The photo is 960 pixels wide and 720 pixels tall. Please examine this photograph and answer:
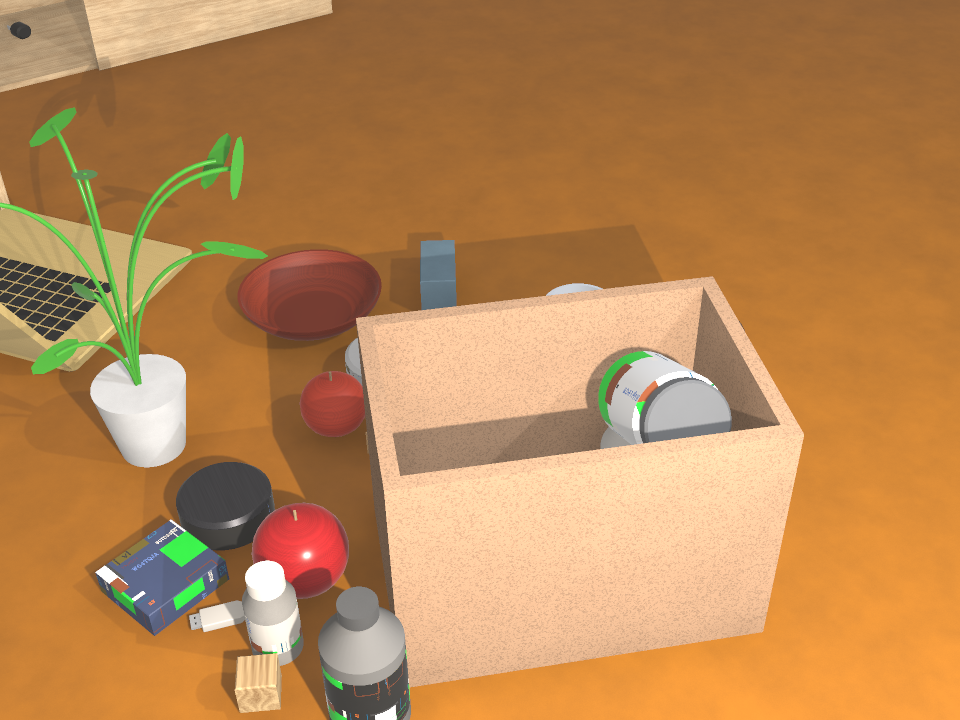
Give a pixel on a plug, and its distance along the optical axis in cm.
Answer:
(218, 616), 100.1 cm

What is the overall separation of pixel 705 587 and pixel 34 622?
0.557 metres

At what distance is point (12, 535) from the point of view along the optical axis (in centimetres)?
108.8

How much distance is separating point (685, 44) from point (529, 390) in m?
1.036

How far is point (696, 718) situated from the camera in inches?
36.51

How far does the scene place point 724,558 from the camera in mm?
923

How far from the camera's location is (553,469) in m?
0.831

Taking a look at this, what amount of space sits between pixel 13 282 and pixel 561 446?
0.698m

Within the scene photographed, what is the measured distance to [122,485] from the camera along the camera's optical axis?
1136 mm

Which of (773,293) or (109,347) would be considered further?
(773,293)

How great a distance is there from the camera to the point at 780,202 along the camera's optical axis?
1514 mm

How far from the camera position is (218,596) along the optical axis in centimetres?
102.9

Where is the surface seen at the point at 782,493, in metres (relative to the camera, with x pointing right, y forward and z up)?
(0.224, 0.888, -0.099)

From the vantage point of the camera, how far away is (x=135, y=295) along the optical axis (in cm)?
135.6

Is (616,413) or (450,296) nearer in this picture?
(616,413)

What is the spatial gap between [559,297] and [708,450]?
0.205m

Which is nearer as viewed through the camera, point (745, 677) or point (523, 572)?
point (523, 572)

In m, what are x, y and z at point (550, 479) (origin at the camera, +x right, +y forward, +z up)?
(0.049, 0.836, -0.083)

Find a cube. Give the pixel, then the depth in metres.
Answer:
(258, 683), 0.921 metres
